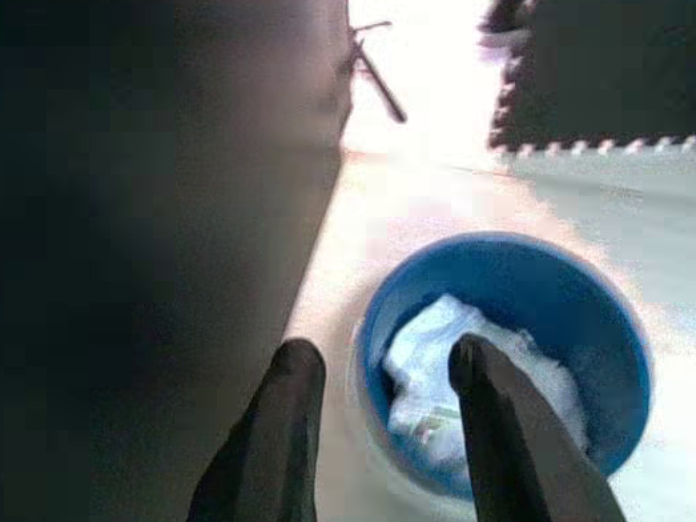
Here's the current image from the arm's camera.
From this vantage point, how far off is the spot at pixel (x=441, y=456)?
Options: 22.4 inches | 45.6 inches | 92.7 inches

22.4 inches

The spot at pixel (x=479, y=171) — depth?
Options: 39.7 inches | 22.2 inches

39.7 inches

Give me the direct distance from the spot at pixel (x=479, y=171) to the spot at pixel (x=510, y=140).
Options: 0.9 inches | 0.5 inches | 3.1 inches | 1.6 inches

3.1 inches

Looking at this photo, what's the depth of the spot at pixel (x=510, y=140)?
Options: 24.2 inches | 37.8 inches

37.8 inches

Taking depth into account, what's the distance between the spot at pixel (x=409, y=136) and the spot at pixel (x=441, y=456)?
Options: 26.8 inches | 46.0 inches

26.8 inches

